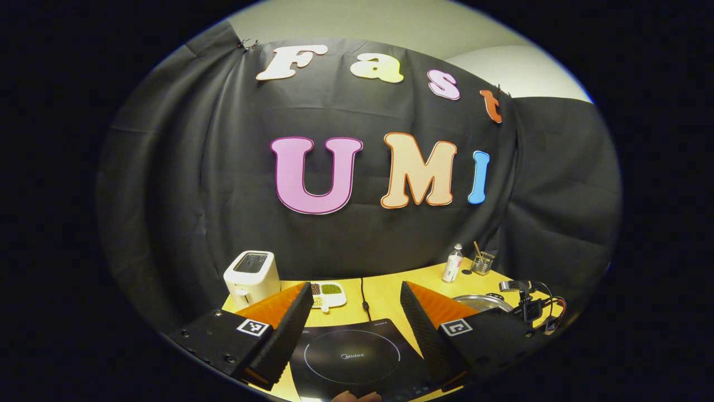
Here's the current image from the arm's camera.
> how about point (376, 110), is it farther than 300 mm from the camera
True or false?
True.
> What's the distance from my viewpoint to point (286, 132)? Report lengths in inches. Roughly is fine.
Around 20 in.
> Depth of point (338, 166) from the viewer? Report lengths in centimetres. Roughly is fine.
Around 56 cm.
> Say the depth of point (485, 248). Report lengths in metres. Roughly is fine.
Around 0.86 m.
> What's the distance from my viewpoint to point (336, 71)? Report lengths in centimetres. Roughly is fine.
Around 49 cm.
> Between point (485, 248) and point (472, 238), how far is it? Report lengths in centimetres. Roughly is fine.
Around 24 cm.
